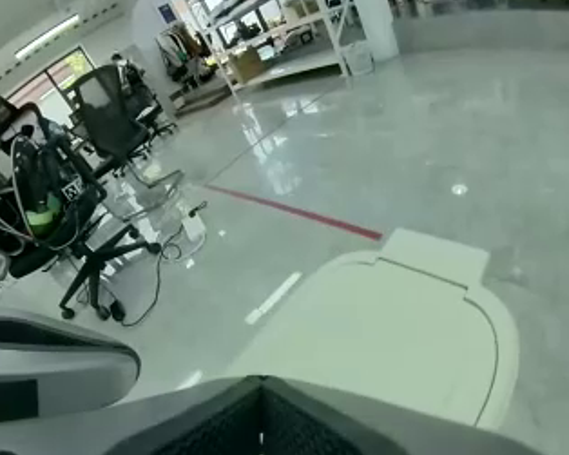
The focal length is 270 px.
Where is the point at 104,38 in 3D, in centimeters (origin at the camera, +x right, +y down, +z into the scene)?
(-316.0, -347.2, 388.4)

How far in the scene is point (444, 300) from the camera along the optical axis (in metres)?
0.21

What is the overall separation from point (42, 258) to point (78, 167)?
44.8cm

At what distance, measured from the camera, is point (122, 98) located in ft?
5.49

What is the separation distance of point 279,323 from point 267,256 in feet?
2.34

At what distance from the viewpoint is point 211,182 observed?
1722mm

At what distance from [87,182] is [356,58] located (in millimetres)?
2223

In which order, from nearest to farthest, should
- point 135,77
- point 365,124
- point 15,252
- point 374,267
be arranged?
1. point 374,267
2. point 15,252
3. point 365,124
4. point 135,77

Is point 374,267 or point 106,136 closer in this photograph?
point 374,267

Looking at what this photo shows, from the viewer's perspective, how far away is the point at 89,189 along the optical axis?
1.08 m

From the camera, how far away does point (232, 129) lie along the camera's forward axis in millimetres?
2515

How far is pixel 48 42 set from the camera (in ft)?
11.07

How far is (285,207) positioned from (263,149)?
75.7 centimetres

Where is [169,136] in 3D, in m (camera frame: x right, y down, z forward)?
(-1.684, -1.366, 3.797)

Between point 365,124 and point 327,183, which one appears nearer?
point 327,183

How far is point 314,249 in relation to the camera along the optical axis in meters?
0.90

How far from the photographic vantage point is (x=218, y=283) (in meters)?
0.96
